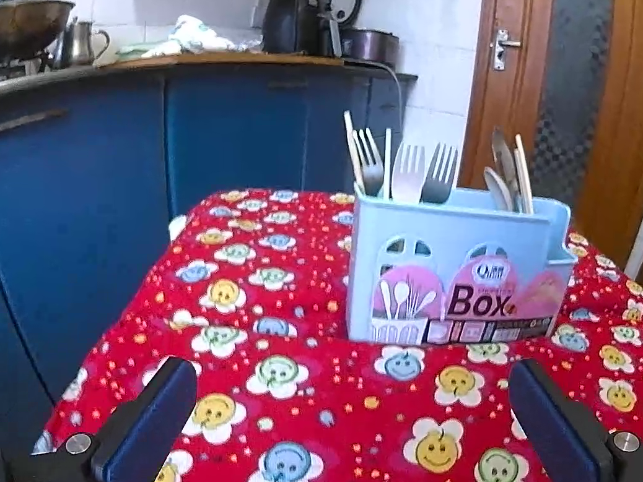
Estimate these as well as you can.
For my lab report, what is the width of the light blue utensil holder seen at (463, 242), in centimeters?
I'd say 12.7 centimeters.

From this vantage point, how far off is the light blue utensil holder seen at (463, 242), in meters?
0.260 meters, roughly.

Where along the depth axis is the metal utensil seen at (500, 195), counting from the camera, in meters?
It's 0.294 meters away.

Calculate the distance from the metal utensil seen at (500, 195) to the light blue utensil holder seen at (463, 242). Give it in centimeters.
It comes to 6.8 centimeters.

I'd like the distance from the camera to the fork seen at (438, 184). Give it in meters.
It's about 0.304 meters away.

